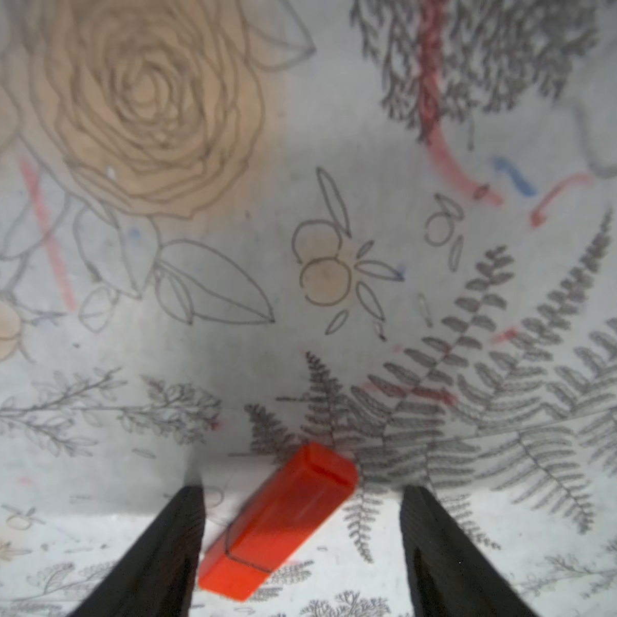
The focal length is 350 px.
1. Does the red usb flash drive measure less than 0.05 m from side to side?
[1] Yes
[2] No
[1]
